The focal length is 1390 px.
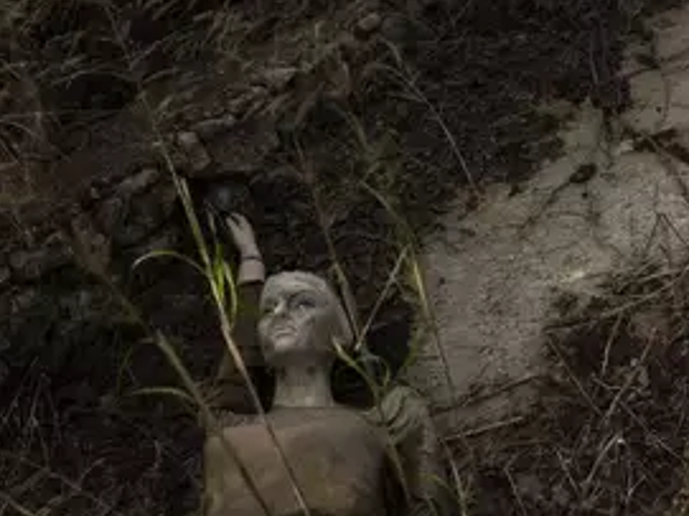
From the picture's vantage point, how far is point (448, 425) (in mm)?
2875

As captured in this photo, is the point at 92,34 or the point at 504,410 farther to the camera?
the point at 92,34

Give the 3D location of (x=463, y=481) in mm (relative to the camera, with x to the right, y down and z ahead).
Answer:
(222, 418, 2625)

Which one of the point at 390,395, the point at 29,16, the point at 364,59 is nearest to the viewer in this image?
the point at 390,395

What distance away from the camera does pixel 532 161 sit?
3584mm

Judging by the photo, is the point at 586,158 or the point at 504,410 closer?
the point at 504,410

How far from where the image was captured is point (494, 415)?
2888 millimetres

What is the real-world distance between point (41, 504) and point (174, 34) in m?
1.33

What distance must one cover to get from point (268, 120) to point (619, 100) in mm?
935

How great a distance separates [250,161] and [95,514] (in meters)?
1.00

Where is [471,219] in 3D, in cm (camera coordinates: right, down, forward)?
(31, -9, 346)

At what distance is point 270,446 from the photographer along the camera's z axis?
244cm

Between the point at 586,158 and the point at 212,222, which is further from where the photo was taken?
the point at 586,158

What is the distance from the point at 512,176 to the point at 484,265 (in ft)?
1.13

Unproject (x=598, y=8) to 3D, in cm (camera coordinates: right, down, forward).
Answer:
(72, -71, 402)

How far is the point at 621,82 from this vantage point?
3.75 meters

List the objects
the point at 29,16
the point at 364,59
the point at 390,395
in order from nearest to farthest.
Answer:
the point at 390,395, the point at 29,16, the point at 364,59

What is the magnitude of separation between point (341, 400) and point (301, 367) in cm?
26

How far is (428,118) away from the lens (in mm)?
3729

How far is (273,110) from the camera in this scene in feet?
11.4

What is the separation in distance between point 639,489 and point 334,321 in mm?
658

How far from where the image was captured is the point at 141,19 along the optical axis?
354 cm

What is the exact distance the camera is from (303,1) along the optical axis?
369 cm
